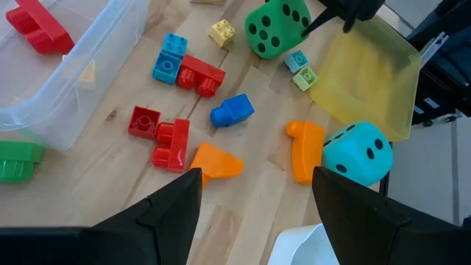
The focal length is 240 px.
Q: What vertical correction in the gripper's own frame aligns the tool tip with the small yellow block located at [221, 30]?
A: Up by 8.3 centimetres
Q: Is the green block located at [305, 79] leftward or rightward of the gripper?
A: Right
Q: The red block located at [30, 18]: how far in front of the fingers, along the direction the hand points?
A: Around 20.3 centimetres
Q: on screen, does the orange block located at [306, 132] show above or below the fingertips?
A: Above
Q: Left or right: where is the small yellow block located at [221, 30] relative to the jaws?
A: Left
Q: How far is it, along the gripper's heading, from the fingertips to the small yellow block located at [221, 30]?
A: Around 32.6 centimetres
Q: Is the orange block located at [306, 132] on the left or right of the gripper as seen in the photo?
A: Right
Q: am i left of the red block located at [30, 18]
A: No
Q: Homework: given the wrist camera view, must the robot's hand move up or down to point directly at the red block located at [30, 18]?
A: Up
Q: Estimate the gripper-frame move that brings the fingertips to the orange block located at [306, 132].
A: Right by 9.7 centimetres, then down by 6.9 centimetres, then forward by 25.6 centimetres
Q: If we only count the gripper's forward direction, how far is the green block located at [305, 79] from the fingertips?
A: Around 34.0 centimetres
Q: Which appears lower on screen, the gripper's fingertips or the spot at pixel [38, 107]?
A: The gripper's fingertips
